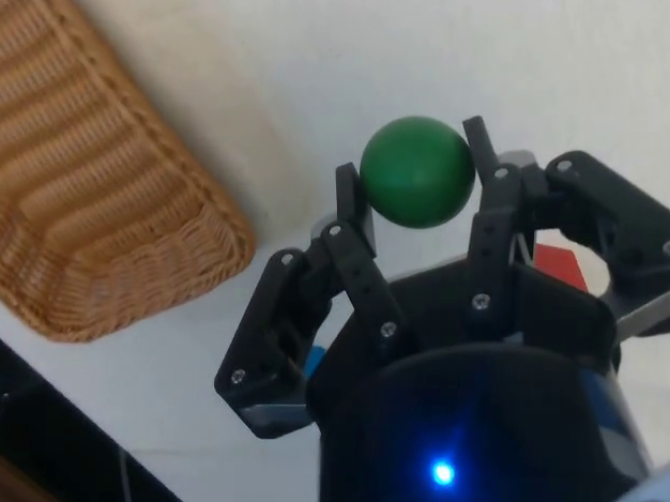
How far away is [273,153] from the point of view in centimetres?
46.4

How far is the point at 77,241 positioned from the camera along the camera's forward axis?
1.628ft

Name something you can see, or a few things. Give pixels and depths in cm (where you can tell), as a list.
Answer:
- basket (210, 263): 46.1 cm
- green ball (417, 171)

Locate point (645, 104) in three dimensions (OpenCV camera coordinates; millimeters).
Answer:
(204, -96, 432)

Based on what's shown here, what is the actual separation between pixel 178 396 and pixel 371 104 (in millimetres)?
367

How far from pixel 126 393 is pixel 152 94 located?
331 millimetres

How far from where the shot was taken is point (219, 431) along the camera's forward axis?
0.683 m

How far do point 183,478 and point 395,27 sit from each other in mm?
562

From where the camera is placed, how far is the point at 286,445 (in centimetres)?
69.5

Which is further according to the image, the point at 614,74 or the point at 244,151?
the point at 244,151

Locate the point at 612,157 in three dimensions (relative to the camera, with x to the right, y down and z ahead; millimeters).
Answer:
(194, -65, 459)

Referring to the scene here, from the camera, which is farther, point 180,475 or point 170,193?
point 180,475

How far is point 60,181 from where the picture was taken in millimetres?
461

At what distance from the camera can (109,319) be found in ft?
1.598

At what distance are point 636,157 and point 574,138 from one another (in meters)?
0.049

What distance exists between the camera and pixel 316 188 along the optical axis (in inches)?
18.98

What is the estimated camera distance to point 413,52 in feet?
1.358
